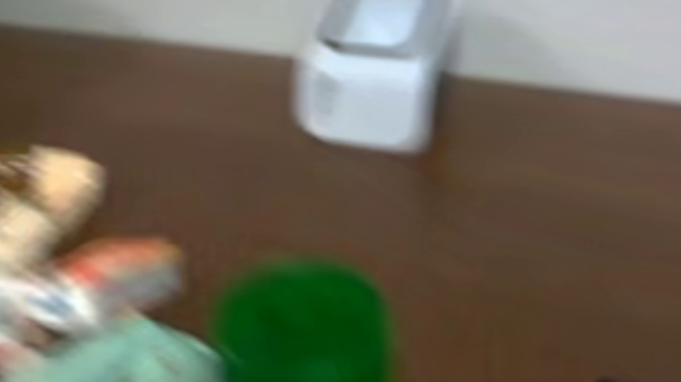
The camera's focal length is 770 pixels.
Is point (x=368, y=58) nearer to the camera than point (x=335, y=380), or the other way round?
point (x=335, y=380)
What's the distance between point (x=613, y=41) and point (x=665, y=373)? Give it in cm. Roughly is fine.
30 centimeters
Looking at this photo, is point (x=150, y=255) farther from the camera than point (x=205, y=214)? True or false?
false
Checking: how far is point (x=594, y=240) from my camera right now? Give it in cm. Roughly is fine.
48 centimeters
Tell me how far into the scene point (x=665, y=373) sits, measured from the camera. Give it in cm. Roughly is fine.
39 centimeters
How far is point (x=368, y=58) located from point (x=150, y=255)? Give it in cm. Roughly is fine.
22 centimeters
